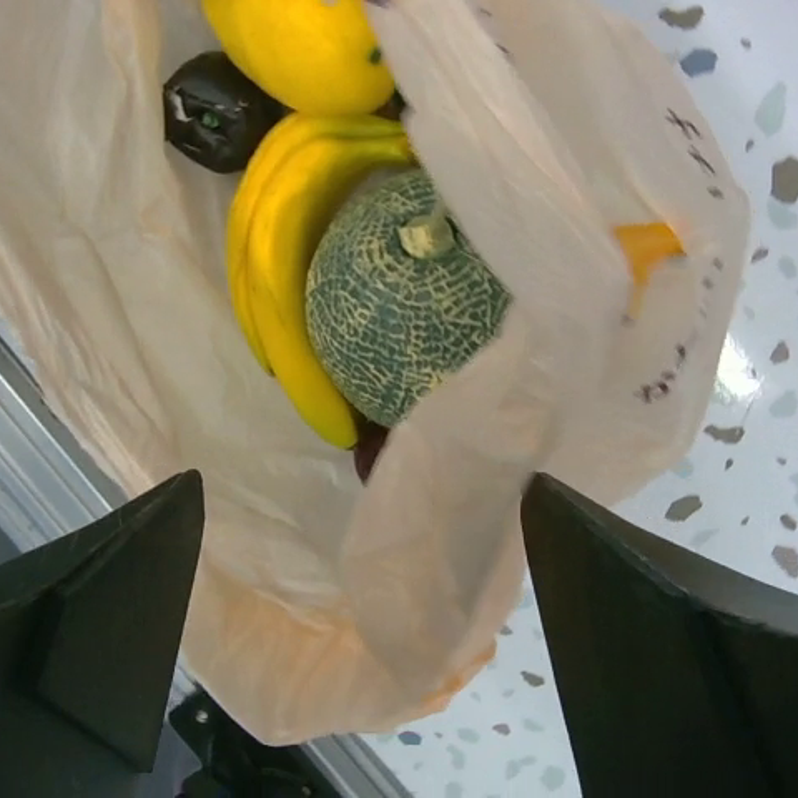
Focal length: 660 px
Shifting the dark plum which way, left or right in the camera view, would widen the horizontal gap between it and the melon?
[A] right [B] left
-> B
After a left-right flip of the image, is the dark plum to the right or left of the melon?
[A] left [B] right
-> B
